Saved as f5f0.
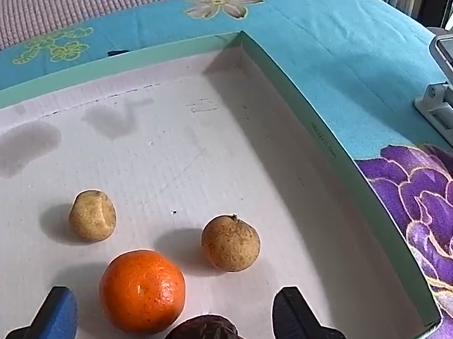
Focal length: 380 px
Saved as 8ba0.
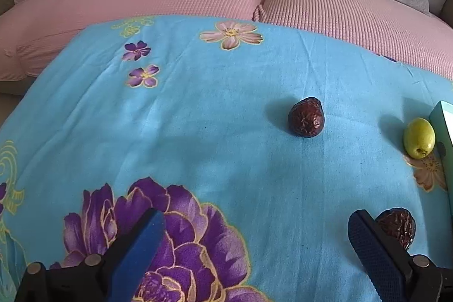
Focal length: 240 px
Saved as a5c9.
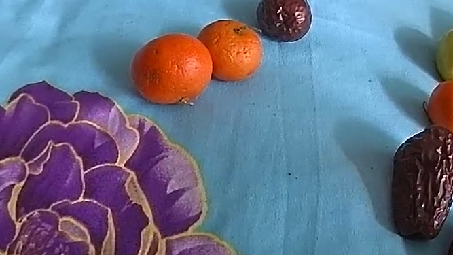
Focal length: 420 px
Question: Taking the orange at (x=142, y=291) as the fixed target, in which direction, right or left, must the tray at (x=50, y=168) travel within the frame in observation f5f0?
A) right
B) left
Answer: A

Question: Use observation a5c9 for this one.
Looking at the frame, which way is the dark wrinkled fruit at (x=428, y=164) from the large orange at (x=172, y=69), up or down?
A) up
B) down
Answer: B

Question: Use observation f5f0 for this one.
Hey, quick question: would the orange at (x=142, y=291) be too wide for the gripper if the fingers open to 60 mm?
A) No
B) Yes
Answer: A

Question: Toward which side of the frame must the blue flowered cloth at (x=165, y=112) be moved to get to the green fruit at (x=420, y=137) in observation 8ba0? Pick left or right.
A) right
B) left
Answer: A

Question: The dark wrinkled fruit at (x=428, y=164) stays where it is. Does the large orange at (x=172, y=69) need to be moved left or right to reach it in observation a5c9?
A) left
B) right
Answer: B

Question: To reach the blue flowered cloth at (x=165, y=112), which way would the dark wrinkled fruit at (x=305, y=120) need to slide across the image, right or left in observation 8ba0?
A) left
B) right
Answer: A

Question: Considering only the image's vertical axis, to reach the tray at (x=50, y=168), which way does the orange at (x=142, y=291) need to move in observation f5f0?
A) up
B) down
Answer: A

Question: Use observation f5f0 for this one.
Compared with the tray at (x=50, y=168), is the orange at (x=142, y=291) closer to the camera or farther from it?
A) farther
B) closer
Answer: B

